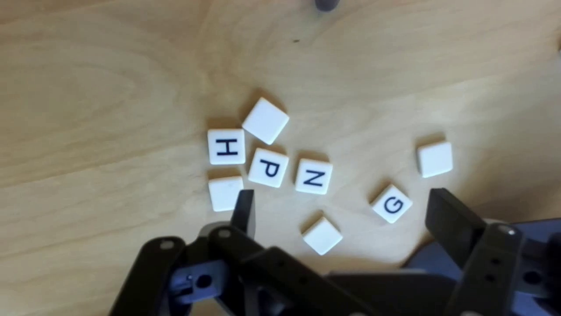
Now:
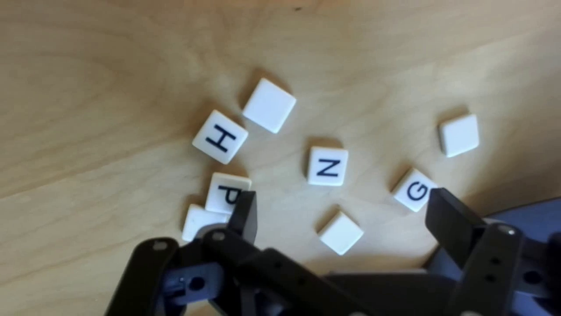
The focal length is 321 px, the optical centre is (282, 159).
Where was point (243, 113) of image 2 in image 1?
[243, 126]
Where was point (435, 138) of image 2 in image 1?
[413, 159]
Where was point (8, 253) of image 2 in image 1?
[38, 225]
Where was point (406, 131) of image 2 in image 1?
[387, 151]
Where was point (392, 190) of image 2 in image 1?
[370, 202]
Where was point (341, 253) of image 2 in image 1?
[321, 254]
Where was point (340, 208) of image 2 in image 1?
[323, 214]
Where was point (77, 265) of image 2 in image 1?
[93, 242]
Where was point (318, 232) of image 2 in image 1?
[302, 233]
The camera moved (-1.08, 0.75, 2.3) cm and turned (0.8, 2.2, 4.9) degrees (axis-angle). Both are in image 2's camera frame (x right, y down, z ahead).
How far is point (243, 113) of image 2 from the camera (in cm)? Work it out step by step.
Same point in image 1: (243, 126)
Lens distortion: small
Corrected for the turn = (243, 126) rotated by (-0.8, -2.2, -4.9) degrees = (228, 134)
Shift in y = 134 − 113 = 21 px
Pixels from centre = 134 − 159 = -25 px
Depth = (focal length × move down − pixels from centre × move ahead) ÷ shift = (321 × 0.75 − (-25) × 2.3) ÷ 21 = (240.75 − (-57.5)) ÷ 21 = 298.25 ÷ 21 = 14.2 cm
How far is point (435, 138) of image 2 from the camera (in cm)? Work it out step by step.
Same point in image 1: (413, 159)
Lens distortion: small
Corrected for the turn = (413, 159) rotated by (-0.8, -2.2, -4.9) degrees = (399, 153)
Shift in x = 399 − 435 = -36 px
Pixels from centre = 399 − 282 = 117 px
Depth = (focal length × move right − pixels from centre × move ahead) ÷ shift = (321 × (-1.08) − 117 × 2.3) ÷ (-36) = (-346.68 − 269.1) ÷ (-36) = -615.78 ÷ (-36) = 17.1 cm
